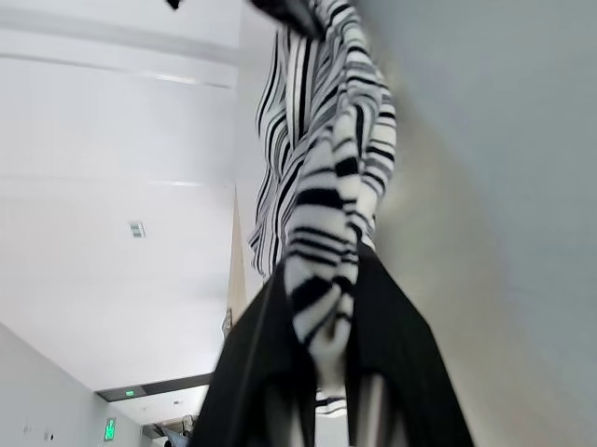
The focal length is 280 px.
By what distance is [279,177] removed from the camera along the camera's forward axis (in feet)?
0.63

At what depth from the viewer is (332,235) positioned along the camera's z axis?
2.55 inches

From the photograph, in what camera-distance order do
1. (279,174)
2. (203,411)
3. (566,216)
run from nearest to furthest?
1. (203,411)
2. (566,216)
3. (279,174)

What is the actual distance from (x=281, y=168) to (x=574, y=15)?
5.79 inches

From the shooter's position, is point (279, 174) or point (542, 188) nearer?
point (542, 188)

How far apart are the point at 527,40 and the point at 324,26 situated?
3.58 inches

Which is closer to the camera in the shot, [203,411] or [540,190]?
[203,411]

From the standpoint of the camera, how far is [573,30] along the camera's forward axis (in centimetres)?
7.1

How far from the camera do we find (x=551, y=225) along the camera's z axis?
7.8cm

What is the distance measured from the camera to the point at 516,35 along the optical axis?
0.08 m

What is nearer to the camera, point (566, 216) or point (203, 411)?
point (203, 411)

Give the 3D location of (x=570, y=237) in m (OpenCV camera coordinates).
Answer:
(0.069, 0.000, 0.074)

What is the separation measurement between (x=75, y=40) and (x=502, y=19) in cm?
122.5

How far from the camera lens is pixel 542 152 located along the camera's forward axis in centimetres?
7.9

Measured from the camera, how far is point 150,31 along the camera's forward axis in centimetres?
87.7

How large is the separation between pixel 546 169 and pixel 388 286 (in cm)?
5.7

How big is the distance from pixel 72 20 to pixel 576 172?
4.140ft

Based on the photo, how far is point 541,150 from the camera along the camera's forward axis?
0.08 meters

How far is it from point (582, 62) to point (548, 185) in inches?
1.26

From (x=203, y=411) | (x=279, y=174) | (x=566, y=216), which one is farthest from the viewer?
(x=279, y=174)

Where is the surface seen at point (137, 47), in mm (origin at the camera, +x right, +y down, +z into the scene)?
(-546, -605, 895)

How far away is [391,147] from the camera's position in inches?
4.17

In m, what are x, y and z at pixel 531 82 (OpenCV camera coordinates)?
(0.064, -0.045, 0.081)
